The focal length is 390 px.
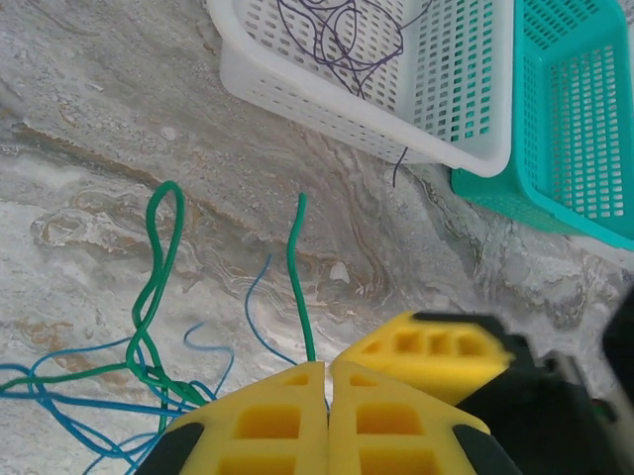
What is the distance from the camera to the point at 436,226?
0.423 metres

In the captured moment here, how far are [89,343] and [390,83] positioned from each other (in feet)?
1.169

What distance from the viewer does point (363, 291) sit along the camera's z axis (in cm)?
35.8

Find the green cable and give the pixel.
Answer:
[292, 268]

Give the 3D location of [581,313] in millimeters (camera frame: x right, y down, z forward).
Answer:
(381, 110, 565)

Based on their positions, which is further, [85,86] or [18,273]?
[85,86]

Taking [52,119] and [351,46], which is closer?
[52,119]

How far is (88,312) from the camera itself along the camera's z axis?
241 mm

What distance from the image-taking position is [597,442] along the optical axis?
0.414ft

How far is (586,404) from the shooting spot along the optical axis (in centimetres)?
13.8

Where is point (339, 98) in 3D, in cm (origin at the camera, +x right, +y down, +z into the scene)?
(1.1, -8.5, 23.6)

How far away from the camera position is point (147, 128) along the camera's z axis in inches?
10.83

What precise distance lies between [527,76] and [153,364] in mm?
611

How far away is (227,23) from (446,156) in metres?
0.171

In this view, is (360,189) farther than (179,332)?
Yes

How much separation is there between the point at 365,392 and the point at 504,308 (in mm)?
453

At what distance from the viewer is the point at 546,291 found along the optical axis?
52.3 centimetres

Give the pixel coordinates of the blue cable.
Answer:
(90, 401)

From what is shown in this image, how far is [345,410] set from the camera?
0.067 m
